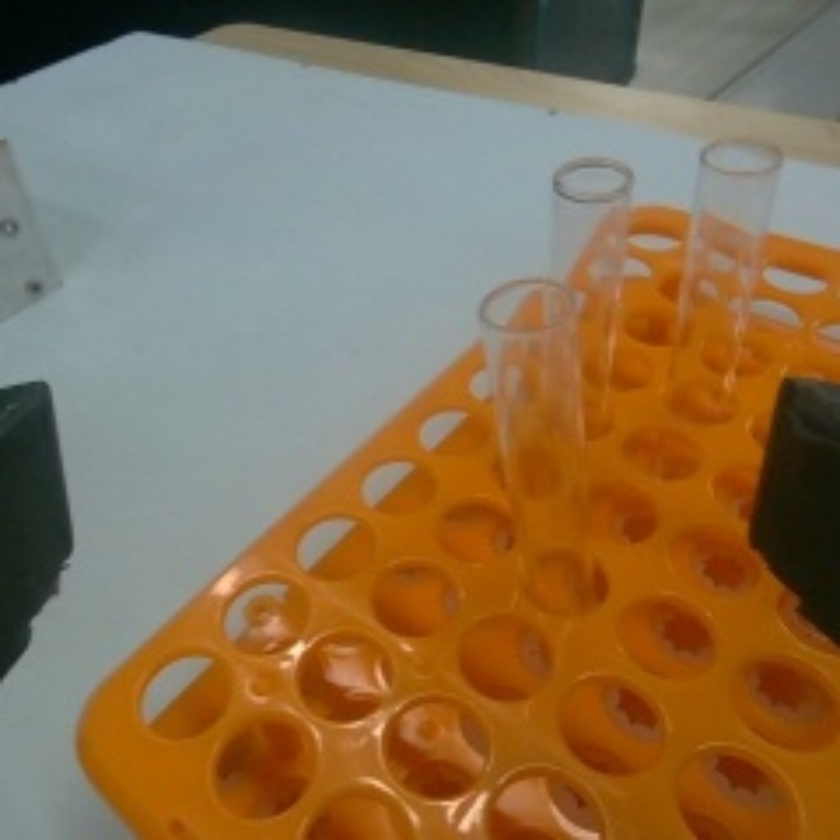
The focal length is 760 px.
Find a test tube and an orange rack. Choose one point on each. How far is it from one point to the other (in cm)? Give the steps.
Test tube: at (530, 309), depth ≈ 12.2 cm
Orange rack: at (358, 698), depth ≈ 14.7 cm
Offset in the image plane ≈ 7.7 cm
Depth offset = 14.7 − 12.2 = 2.5 cm
Distance = √(offset in the image plane² + depth offset²) = √(7.7² + 2.5²) = 8.1 cm
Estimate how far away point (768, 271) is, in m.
0.233
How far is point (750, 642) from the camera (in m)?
0.144
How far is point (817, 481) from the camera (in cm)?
8.1
